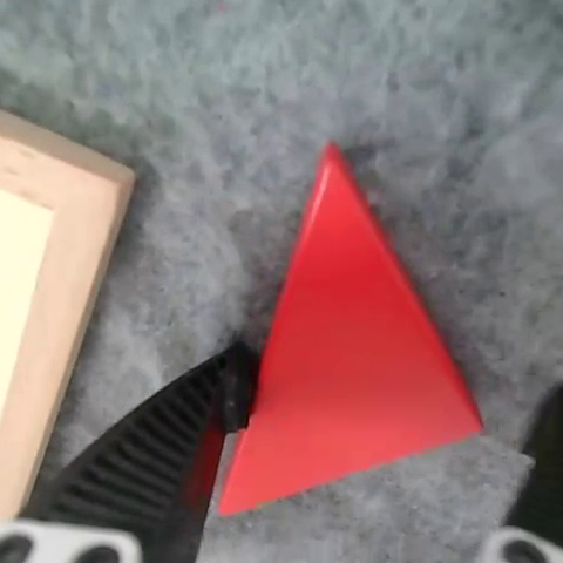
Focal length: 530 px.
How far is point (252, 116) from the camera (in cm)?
9.2
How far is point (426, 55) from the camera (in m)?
0.09
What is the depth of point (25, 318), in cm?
11.6
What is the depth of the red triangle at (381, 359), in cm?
11.6
